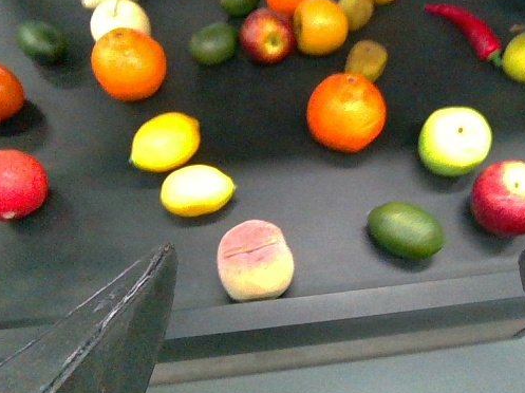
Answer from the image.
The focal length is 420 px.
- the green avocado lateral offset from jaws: right: 85 millimetres
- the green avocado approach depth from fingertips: 251 millimetres
